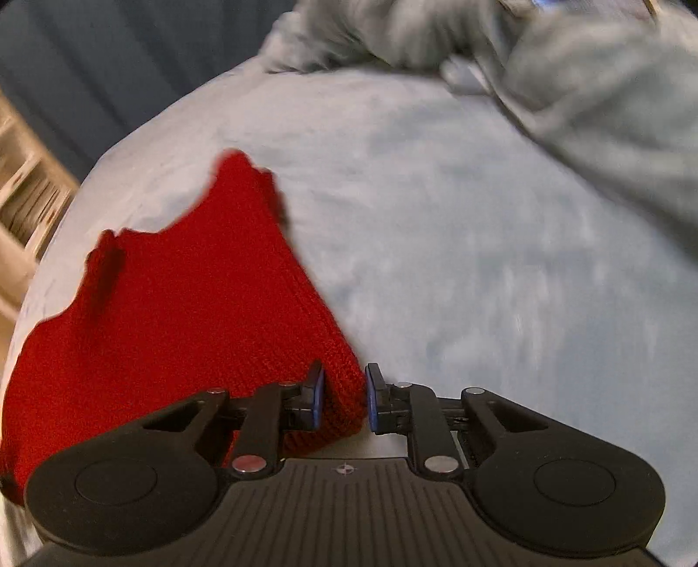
As for the spot at pixel (x=357, y=121) and the dark blue curtain located at (x=109, y=66), the farther away is the dark blue curtain located at (x=109, y=66).
The spot at pixel (x=264, y=299) sits 19.9cm from the camera.
Between the spot at pixel (x=603, y=208) and the spot at pixel (x=396, y=69), the object deeper in the scene is the spot at pixel (x=396, y=69).
The 3D distance between the dark blue curtain located at (x=109, y=66) and the spot at pixel (x=497, y=342) comes to 137.0cm.
The segment joining the spot at pixel (x=396, y=69) and the spot at pixel (x=428, y=321) has a length of 44.5cm.
From the viewpoint of this photo, the spot at pixel (x=428, y=321) is 18.9cm away.
